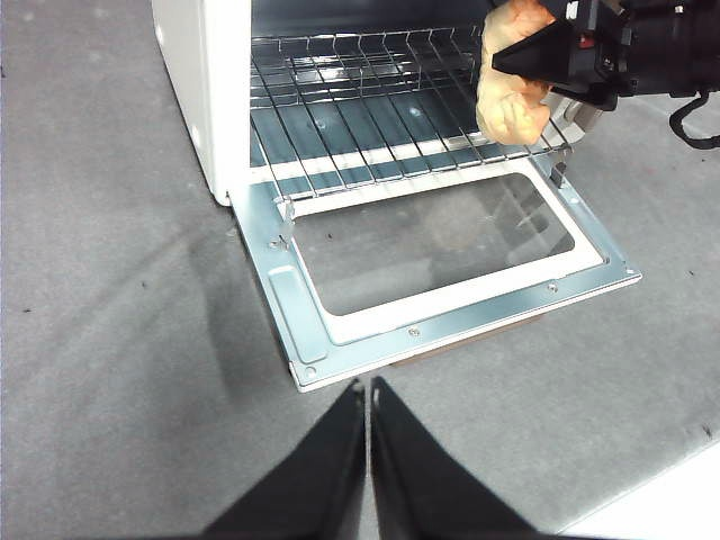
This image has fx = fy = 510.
Q: What's the distance to point (691, 298) from the camera position (cm)? Number only.
A: 46.5
Q: What's the distance to the open door located at (440, 327) from the camera position (cm)? Number only.
A: 34.0
Q: What's the distance to point (501, 435) from the camera position (cm)? Number only.
A: 35.6
Q: What's the distance to point (205, 192) from the camera position (cm)? Number only.
A: 41.6
Q: What's the distance to point (127, 324) from the camera position (cm)? Number only.
A: 34.3
Q: What's the distance to point (538, 248) from the camera position (cm)? Number only.
A: 46.0
Q: camera to point (663, 378) longer than camera to point (647, 162)? Answer yes or no.
A: no
